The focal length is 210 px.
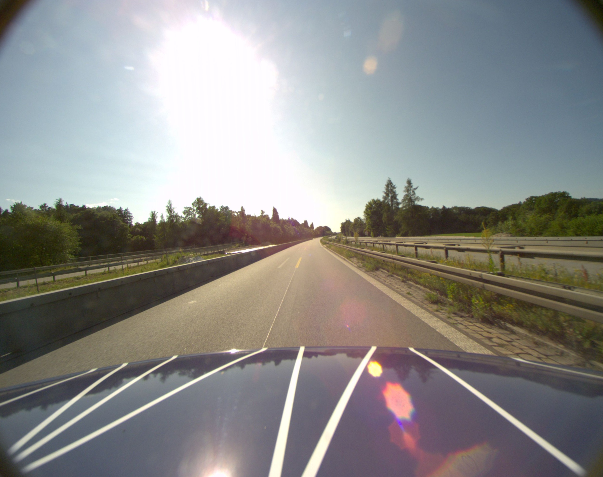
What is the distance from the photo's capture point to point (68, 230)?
25.5m

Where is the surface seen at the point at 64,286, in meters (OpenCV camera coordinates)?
(-15.29, 2.91, 13.58)

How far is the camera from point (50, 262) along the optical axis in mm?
27545

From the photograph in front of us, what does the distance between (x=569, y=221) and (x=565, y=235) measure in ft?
3.39

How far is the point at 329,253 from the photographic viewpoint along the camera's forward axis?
2113cm

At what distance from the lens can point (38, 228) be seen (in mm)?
23334

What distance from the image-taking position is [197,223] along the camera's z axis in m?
60.0

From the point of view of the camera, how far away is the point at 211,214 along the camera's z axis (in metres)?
61.3

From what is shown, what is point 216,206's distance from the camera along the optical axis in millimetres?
64965

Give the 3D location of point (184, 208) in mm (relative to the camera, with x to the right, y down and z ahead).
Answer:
(-36385, -10028, 65279)

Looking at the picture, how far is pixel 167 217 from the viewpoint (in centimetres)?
5021

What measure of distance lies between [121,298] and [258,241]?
53679 mm

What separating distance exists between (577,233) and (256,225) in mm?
52288

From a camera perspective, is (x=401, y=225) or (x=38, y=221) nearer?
(x=38, y=221)

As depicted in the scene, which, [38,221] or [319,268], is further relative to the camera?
[38,221]

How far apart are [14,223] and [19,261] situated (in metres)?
4.37

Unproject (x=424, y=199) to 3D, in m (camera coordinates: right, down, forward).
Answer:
(24.88, -8.33, 43.13)

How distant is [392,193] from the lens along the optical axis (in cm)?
5135

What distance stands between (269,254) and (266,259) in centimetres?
398

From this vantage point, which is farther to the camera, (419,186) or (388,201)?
(388,201)

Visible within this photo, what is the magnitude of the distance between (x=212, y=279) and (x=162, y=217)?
48.8 meters

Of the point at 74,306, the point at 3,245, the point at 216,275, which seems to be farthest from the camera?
the point at 3,245

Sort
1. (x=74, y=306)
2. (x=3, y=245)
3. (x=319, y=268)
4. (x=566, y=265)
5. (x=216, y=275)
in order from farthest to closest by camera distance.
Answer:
(x=3, y=245) > (x=319, y=268) > (x=216, y=275) > (x=566, y=265) > (x=74, y=306)
